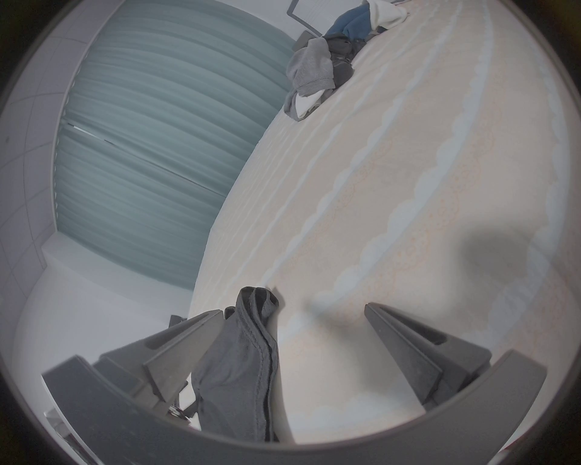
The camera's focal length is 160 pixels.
Find the depth of pixel column 356, row 262. Measure in centimeters. Leave out the unit.
=> 10.0
Estimate depth: pixel column 161, row 287. Measure in centimeters. Leave out the unit.
=> 179.1
What distance is pixel column 283, row 311 from the camera at? Measure in centimeters. Leave out the unit.
=> 14.0
between pixel column 171, row 244 and pixel column 186, row 166 which is further from camera
=> pixel column 171, row 244
